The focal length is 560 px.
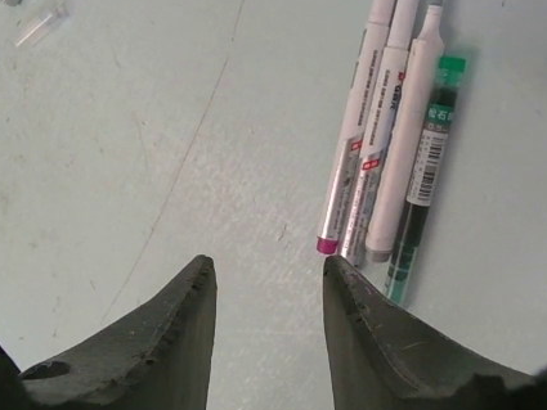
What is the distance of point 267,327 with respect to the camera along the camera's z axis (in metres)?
0.282

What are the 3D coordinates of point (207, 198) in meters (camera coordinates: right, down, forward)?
(-0.034, -0.003, 0.288)

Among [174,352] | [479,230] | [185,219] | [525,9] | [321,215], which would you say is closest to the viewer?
[174,352]

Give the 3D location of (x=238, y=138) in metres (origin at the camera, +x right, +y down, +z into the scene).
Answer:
(-0.017, -0.033, 0.272)

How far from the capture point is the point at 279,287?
274 millimetres

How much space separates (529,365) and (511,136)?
9.1 centimetres

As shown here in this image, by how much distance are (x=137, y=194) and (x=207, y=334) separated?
0.626 feet

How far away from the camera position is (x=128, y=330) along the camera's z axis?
9.4 cm

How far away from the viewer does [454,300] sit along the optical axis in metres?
0.231

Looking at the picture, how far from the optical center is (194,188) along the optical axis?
291mm

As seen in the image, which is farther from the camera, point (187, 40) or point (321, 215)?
point (187, 40)

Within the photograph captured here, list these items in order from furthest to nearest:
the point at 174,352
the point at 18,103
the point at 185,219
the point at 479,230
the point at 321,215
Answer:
the point at 18,103 → the point at 185,219 → the point at 321,215 → the point at 479,230 → the point at 174,352

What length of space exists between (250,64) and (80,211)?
150 millimetres

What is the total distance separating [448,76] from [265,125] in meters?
0.088

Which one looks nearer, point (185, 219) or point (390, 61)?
point (390, 61)

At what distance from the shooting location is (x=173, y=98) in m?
0.288

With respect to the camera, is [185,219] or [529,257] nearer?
[529,257]

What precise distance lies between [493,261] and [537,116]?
0.058m

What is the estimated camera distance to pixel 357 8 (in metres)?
0.231

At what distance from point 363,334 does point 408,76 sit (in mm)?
149

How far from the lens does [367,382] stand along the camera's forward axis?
3.13 inches

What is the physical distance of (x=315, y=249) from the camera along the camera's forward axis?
25.0 cm

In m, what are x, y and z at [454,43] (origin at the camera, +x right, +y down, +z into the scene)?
(0.070, -0.063, 0.214)
